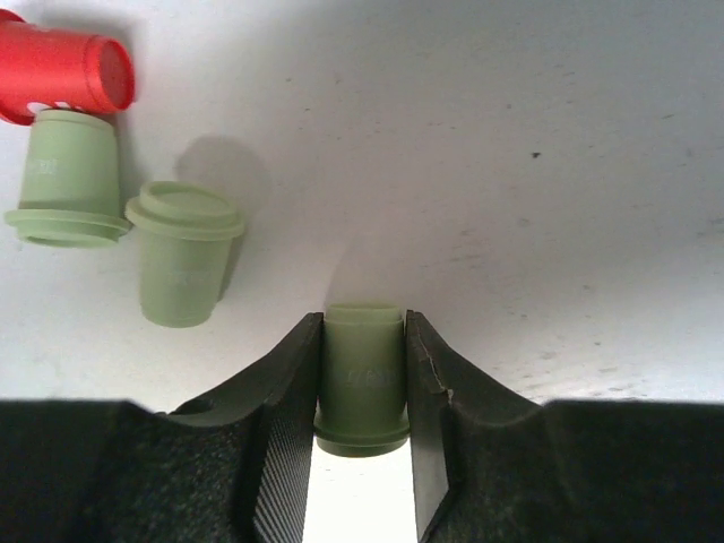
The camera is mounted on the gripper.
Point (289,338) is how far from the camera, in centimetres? Looks like 12.1 centimetres.
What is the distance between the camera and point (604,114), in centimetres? 13.3 centimetres or so.
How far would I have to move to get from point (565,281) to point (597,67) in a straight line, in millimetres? Close to 65 millimetres.
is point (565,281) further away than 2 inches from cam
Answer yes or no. yes
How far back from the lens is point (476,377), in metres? It's roughly 0.091 metres from the lens.
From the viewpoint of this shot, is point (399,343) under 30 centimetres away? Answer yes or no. yes
